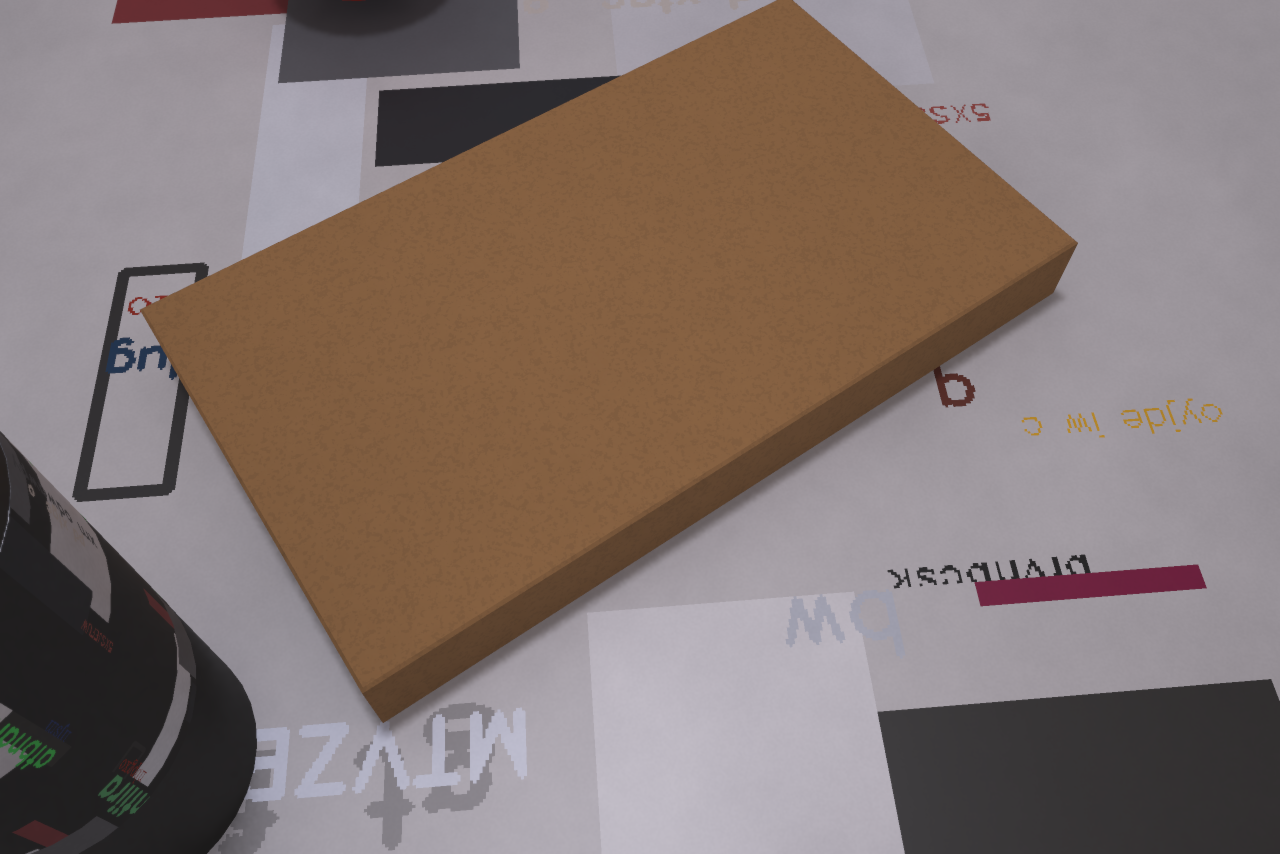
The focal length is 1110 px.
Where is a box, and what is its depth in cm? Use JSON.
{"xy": [593, 335], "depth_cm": 28.4}
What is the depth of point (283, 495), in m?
0.260
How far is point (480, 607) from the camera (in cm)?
24.6
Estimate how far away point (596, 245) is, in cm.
29.9
